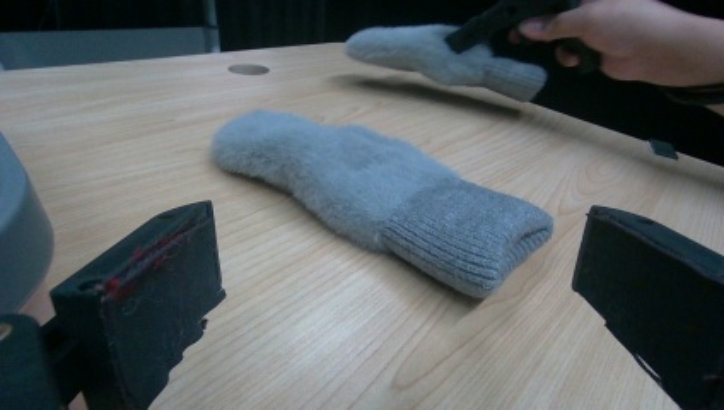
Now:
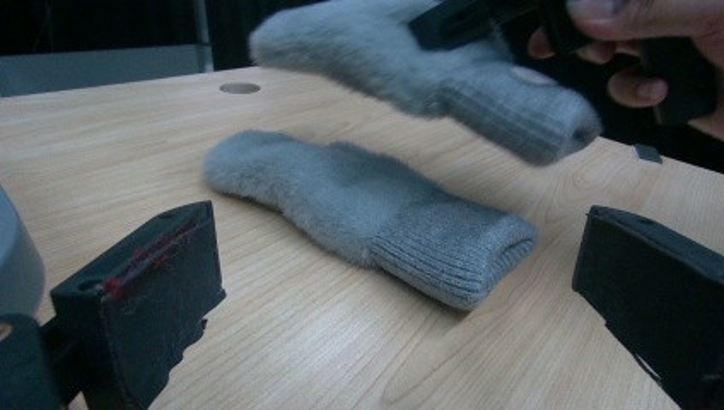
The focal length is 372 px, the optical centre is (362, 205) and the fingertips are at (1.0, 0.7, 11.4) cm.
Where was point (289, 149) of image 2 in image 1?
[300, 130]
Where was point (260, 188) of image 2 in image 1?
[270, 168]
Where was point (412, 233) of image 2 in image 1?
[426, 217]
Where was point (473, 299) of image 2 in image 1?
[488, 287]
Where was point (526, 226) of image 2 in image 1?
[543, 215]
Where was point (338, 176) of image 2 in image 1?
[351, 159]
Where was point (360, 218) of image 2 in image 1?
[373, 201]
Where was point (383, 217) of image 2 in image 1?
[396, 201]
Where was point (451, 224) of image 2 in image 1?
[467, 210]
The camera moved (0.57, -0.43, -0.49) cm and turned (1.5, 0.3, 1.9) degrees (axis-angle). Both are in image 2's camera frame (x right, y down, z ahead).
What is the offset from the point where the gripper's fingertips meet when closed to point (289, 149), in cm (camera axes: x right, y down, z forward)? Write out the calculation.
Match in image 1: (300, 130)
Lens distortion: small
With the camera's turn undone = (300, 130) rotated by (-1.5, -0.3, -1.9) degrees = (296, 142)
Shift in x = 296 - 289 = 7 px, too small to triangulate
Depth ≈ 25.6 cm
Right of the camera = (x - centre x) × depth / focal length = (289 - 362) × 25.6 / 372 = -5.0 cm
Down from the camera = (y - centre y) × depth / focal length = (149 - 205) × 25.6 / 372 = -3.9 cm
From the fingertips = (right, down, depth) - fingertips = (-5.0, -3.9, 25.6) - (1.0, 0.7, 11.4) = (-6.0, -4.6, 14.2) cm
Is that point where the fingertips would close? no
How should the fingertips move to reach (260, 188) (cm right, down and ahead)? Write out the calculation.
Match in image 1: (270, 168)
Lens distortion: small
With the camera's turn undone = (270, 168) rotated by (-1.5, -0.3, -1.9) degrees = (267, 181)
Shift in x = 267 - 260 = 7 px, too small to triangulate
Depth ≈ 23.5 cm
Right of the camera = (x - centre x) × depth / focal length = (260 - 362) × 23.5 / 372 = -6.4 cm
Down from the camera = (y - centre y) × depth / focal length = (188 - 205) × 23.5 / 372 = -1.1 cm
From the fingertips = (right, down, depth) - fingertips = (-6.4, -1.1, 23.5) - (1.0, 0.7, 11.4) = (-7.4, -1.8, 12.1) cm
Is that point where the fingertips would close? no
